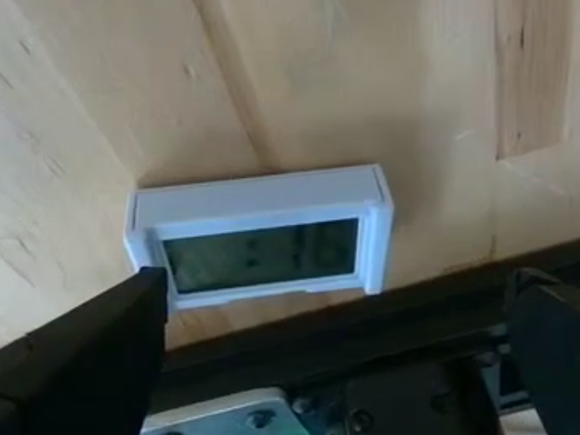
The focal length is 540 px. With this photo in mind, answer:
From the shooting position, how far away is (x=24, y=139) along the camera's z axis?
11.7 cm

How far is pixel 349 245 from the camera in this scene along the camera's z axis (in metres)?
0.14

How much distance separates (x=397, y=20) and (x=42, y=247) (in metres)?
0.10

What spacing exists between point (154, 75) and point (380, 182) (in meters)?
0.06

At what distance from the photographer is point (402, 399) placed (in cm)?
14.7

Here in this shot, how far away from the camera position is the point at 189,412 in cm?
17.1

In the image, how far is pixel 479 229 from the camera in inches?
6.31

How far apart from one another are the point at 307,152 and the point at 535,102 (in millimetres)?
56

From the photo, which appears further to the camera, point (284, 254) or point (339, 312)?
point (339, 312)

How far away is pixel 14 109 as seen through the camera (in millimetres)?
111

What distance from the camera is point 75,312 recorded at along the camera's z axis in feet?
0.27

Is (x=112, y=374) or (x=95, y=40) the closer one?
(x=112, y=374)

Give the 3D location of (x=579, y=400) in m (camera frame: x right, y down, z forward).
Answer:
(0.044, 0.028, 0.084)

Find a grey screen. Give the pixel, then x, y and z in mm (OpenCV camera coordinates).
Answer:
(259,237), at (-8, 5, 132)

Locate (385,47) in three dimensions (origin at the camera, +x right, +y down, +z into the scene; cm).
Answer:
(2.0, -3.6, 11.2)

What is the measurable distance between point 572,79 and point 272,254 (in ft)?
0.27

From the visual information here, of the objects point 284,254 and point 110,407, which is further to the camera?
point 284,254

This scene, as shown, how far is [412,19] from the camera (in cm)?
10.8
